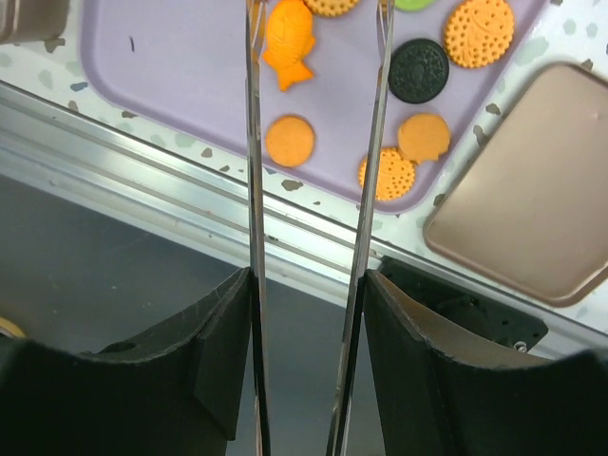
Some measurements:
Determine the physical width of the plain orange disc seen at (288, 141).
The plain orange disc seen at (288, 141) is roughly 42 millimeters across.
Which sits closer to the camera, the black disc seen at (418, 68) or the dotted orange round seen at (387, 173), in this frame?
Of the black disc seen at (418, 68) and the dotted orange round seen at (387, 173), the shallower in depth is the black disc.
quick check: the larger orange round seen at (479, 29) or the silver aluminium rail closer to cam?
In the depth comparison of the larger orange round seen at (479, 29) and the silver aluminium rail, the closer one is the larger orange round.
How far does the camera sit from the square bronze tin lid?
The distance between the lens and the square bronze tin lid is 332 millimeters.
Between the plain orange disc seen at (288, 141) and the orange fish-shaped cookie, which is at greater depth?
Seen from the camera, of the plain orange disc seen at (288, 141) and the orange fish-shaped cookie the further one is the plain orange disc.
